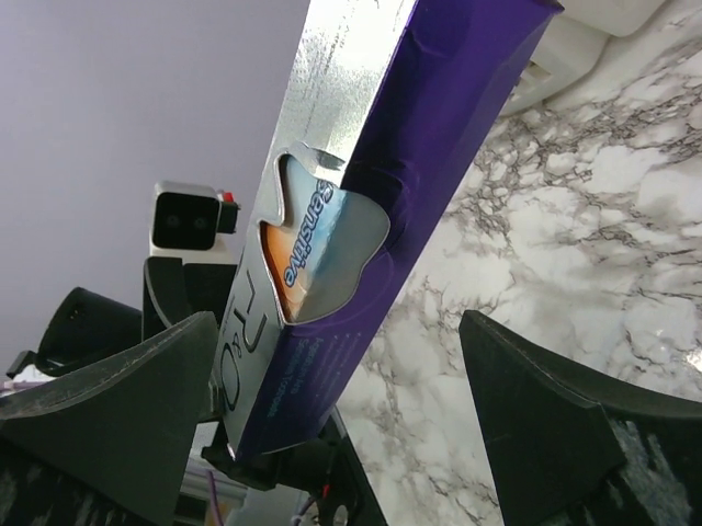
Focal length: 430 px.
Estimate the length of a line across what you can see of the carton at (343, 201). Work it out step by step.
Real span: about 5.6 cm
Edges: (268, 159), (422, 246)
Apparent span = sqrt((422 - 268)^2 + (246 - 159)^2) = 177 px
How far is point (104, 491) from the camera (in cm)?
8.4
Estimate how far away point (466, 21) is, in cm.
9.4
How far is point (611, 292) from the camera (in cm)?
28.4
